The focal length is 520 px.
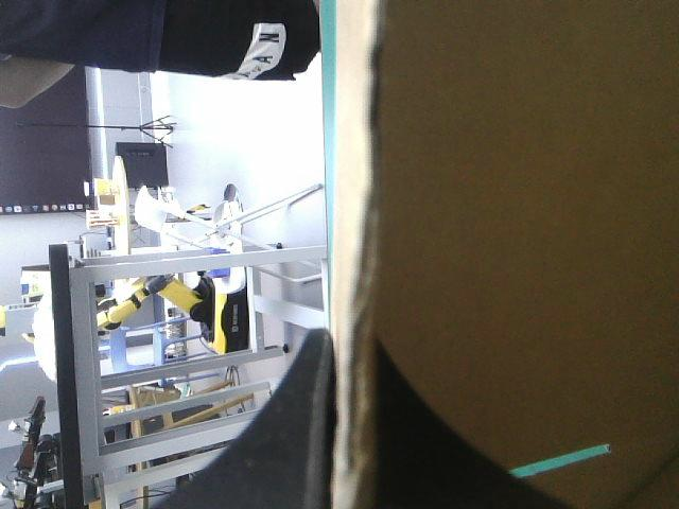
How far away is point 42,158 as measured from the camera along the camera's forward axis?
395.8 cm

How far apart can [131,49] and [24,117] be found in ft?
12.240

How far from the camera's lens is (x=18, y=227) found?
388.5cm

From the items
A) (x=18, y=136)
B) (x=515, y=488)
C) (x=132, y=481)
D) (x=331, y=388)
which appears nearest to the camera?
(x=515, y=488)

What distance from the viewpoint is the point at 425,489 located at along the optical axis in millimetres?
61

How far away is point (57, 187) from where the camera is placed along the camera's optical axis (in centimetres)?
400.4

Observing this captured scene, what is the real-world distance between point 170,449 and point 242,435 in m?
1.025

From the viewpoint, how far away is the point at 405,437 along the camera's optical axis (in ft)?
0.243

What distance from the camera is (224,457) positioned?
70mm

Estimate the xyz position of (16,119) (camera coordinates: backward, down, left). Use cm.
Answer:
(-387.7, -79.8, 233.1)

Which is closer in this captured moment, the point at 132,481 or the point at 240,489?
the point at 240,489

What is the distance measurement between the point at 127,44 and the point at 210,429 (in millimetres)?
703

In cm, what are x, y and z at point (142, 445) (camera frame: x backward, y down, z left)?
(-96.2, 39.6, 35.0)

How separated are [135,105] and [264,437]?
4.526 m

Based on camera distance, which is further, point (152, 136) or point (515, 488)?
point (152, 136)

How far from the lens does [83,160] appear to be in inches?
160.24

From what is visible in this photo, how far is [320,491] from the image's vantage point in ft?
0.203

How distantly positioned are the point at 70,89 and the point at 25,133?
0.458m

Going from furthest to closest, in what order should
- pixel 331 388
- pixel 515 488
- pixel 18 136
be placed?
pixel 18 136, pixel 331 388, pixel 515 488

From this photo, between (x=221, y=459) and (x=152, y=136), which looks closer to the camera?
(x=221, y=459)

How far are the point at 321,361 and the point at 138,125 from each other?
4474 millimetres

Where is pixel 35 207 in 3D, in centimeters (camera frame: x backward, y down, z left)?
(-392.8, -15.6, 222.2)

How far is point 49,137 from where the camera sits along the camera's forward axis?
3970 millimetres
